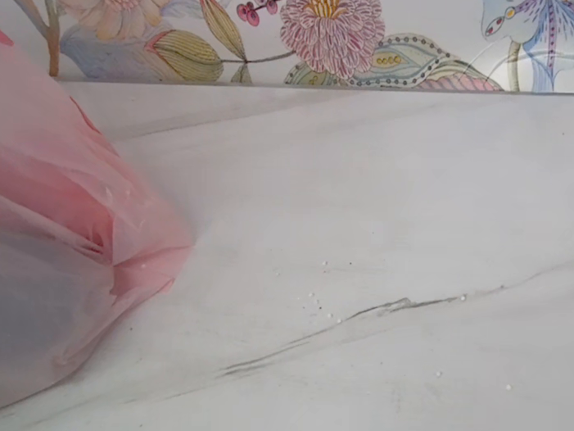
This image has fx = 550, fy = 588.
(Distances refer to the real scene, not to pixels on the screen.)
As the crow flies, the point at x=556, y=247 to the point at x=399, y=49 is 25.7 cm.
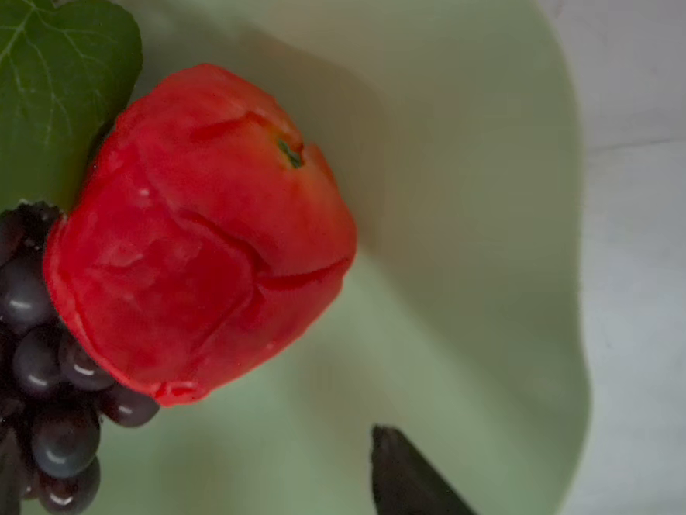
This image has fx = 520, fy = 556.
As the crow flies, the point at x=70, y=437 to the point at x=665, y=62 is 17.9 cm.
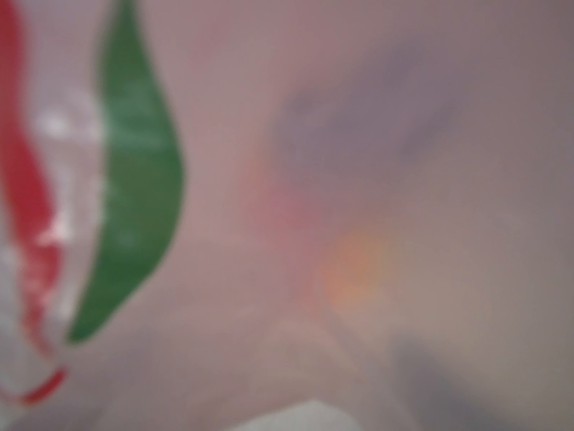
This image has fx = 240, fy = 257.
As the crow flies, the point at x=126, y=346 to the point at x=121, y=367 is 15.9 cm.
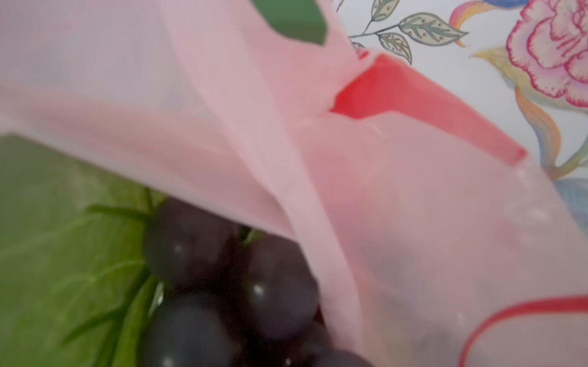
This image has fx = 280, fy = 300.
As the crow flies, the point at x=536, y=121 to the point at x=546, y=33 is 8.2 cm.
